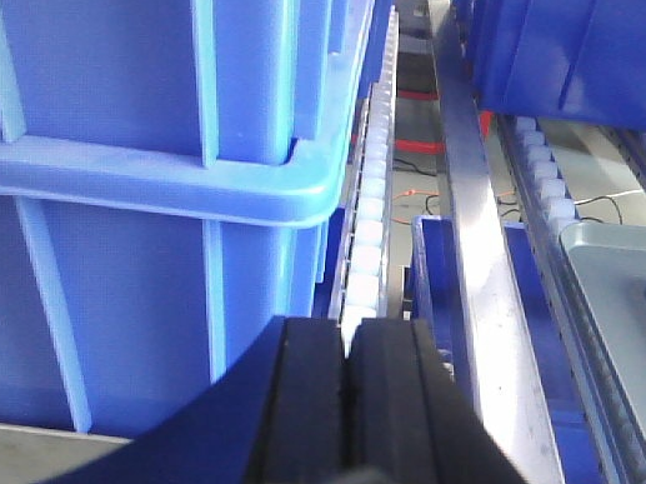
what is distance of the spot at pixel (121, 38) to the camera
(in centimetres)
20.5
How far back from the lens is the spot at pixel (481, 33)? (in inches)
26.0
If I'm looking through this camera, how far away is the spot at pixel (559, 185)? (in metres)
0.585
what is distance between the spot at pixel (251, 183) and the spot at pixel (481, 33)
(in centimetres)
52.6
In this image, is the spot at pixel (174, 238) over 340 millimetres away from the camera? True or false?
false
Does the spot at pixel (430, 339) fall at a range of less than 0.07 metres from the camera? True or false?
false
